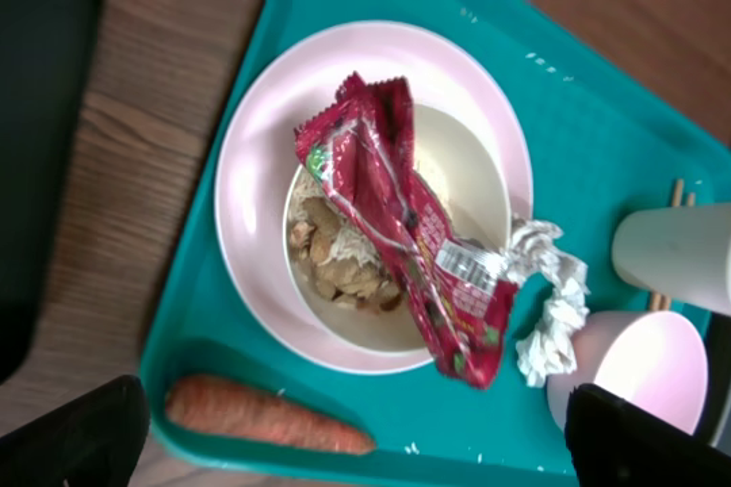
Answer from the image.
Must the jaws be moved left so they line up with the teal tray located at (615, 144)? (yes/no)
no
how far ahead along the gripper direction is the carrot located at (214, 406)
approx. 0.080 metres
How much up or down, in tool terms, separates the jaws' aim from the carrot located at (214, 406)?
down 0.086 metres
my fingertips and the bowl located at (638, 349): how far apart?
approx. 0.305 metres
Can you tell how far the teal tray located at (615, 144) is from the camera?
approx. 0.327 metres
does the gripper need to shift right to line up with the carrot located at (214, 406)
(yes/no)
no
